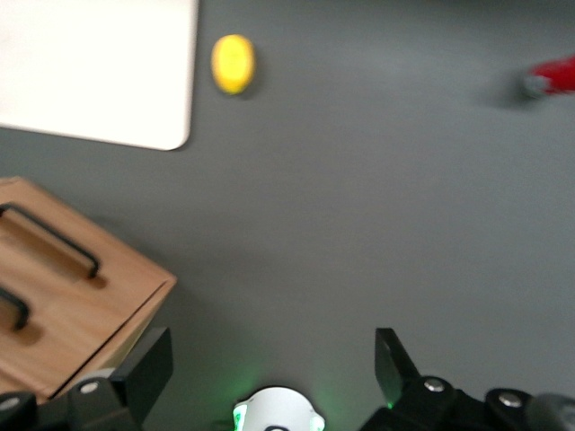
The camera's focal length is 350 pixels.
Q1. Report the depth value at the point at (110, 176).
A1. approximately 24.1 in

Q2. Give me the range from the camera to the point at (324, 72).
A2. approximately 21.9 in

Q3. Of the point at (468, 303) and the point at (462, 77), which has the smaller depth?
A3. the point at (462, 77)

Q4. Say how much deeper the point at (248, 171) sits than the point at (158, 346).
A4. approximately 18.5 in

Q5. If I'm looking through this camera, how far away is the point at (265, 329)?
A5. approximately 26.9 in

